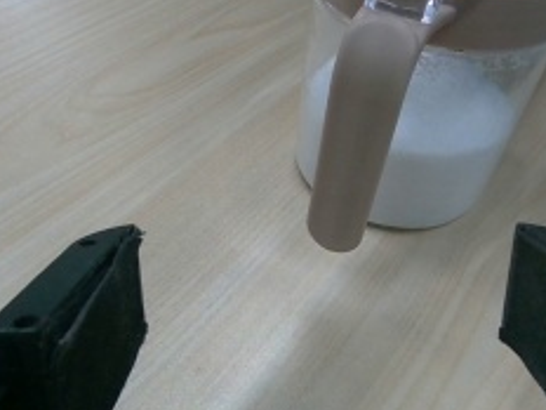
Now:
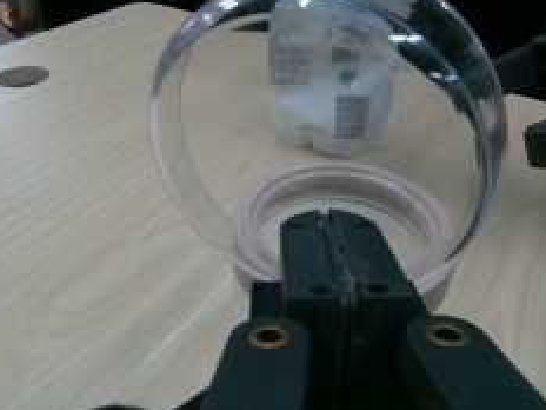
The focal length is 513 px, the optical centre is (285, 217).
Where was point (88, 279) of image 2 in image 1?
[135, 67]
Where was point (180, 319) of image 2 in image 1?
[234, 108]
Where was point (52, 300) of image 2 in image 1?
[97, 82]
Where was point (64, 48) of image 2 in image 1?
out of view
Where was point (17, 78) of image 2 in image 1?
out of view
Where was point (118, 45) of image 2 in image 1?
out of view
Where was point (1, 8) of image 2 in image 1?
out of view
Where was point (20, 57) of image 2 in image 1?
out of view
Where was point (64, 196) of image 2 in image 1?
out of view
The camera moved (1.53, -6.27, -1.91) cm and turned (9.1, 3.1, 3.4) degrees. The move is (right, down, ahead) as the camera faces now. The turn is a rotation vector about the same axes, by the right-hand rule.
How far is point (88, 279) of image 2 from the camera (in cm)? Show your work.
Same point in image 1: (135, 67)
Lens distortion: small
With the camera's turn undone = (135, 67) rotated by (-9.1, -3.1, -3.4) degrees = (103, 160)
Shift in y = 160 - 279 = -119 px
Pixels from centre = 160 - 217 = -57 px
Depth = (focal length * move down - pixels from centre * move ahead) / shift = (513 * (-6.27) - (-57) * (-1.91)) / (-119) = (-3216.51 - 108.87) / (-119) = -3325.38 / (-119) = 27.9 cm
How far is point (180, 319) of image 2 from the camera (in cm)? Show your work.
Same point in image 1: (234, 108)
Lens distortion: small
With the camera's turn undone = (234, 108) rotated by (-9.1, -3.1, -3.4) degrees = (203, 195)
Shift in y = 195 - 319 = -124 px
Pixels from centre = 195 - 217 = -22 px
Depth = (focal length * move down - pixels from centre * move ahead) / shift = (513 * (-6.27) - (-22) * (-1.91)) / (-124) = (-3216.51 - 42.02) / (-124) = -3258.53 / (-124) = 26.3 cm
